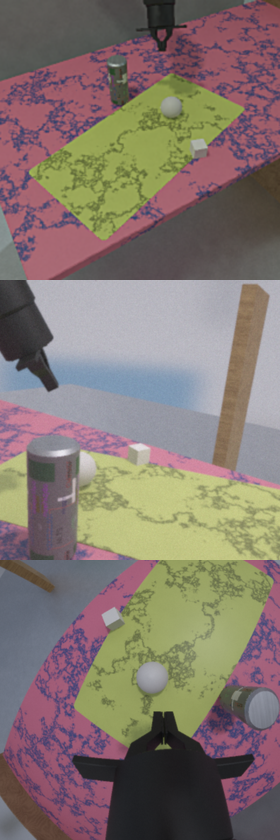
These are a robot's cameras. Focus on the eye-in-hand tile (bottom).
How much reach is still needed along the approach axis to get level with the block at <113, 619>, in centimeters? 21.1
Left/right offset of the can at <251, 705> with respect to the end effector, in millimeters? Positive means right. +103
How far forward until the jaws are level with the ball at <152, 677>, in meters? 0.120
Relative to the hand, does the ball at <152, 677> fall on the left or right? left
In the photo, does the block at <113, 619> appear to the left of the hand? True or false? true
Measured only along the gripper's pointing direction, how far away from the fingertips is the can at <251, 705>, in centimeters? 1.9
